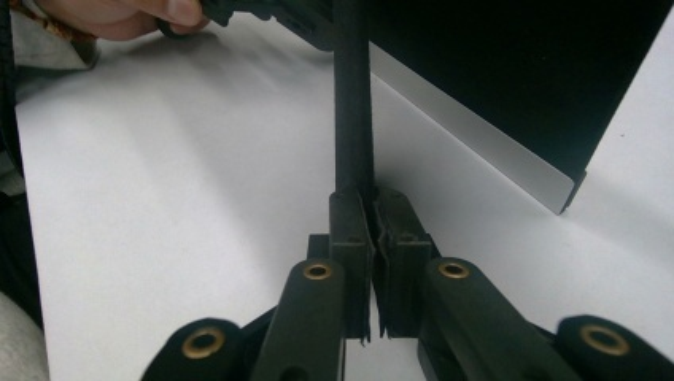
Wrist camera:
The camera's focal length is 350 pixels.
the depth at the surface at <88, 46> (millimeters)?
258 mm, roughly.
Depth reading at the surface at <668, 142> (millimeters)?
The surface at <668, 142> sits about 156 mm away.
which is deeper the surface at <274, 62> or the surface at <410, 145>
The farther one is the surface at <274, 62>.
Would you say the surface at <407, 130> sits under 90 mm away from the camera? Yes or no?
no
What is the direct line distance between the surface at <410, 145> and the surface at <88, 46> (millimeters)?
Best guess: 255 mm.
Depth check: is the surface at <127, 246> in front of the surface at <65, 127> from the camera's point of view? Yes or no?
yes
Could you work out the distance between the surface at <127, 246> and the surface at <407, 130> (millimeters)?
Estimated: 145 mm.
